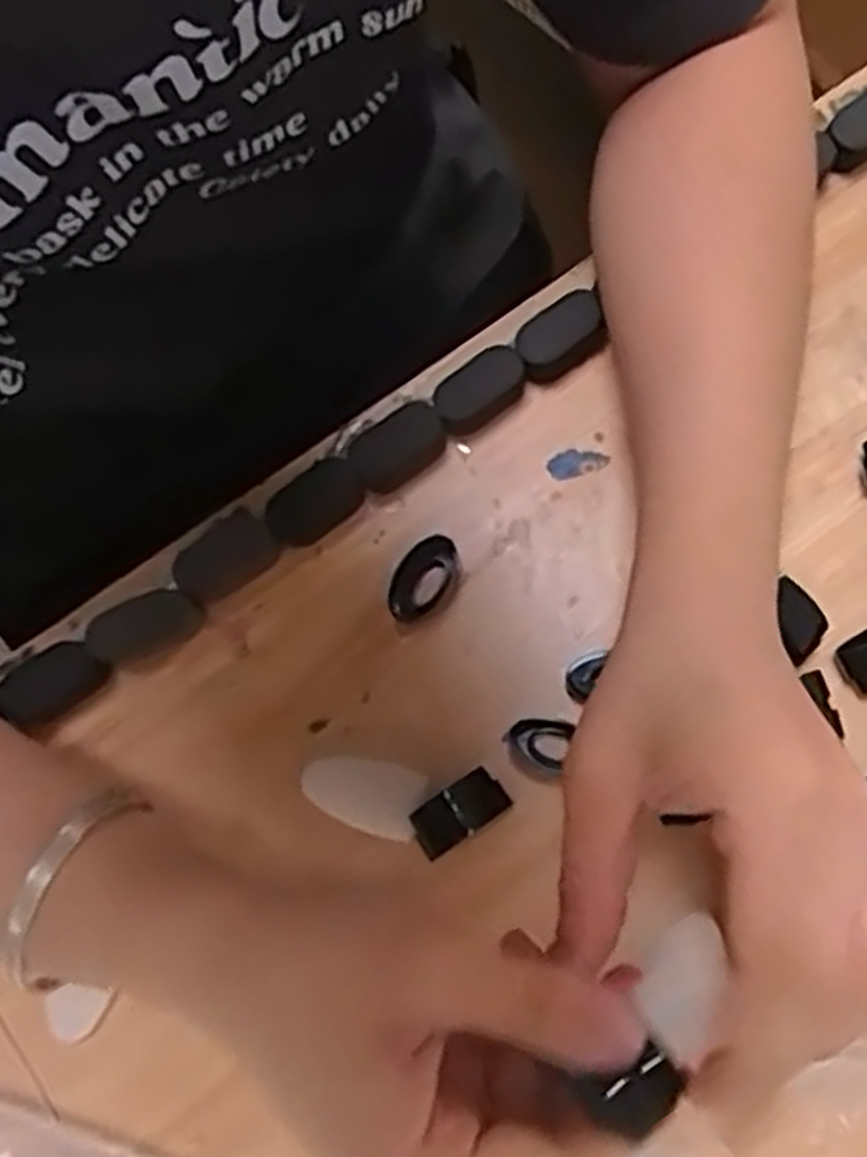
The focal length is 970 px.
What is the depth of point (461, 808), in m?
0.334
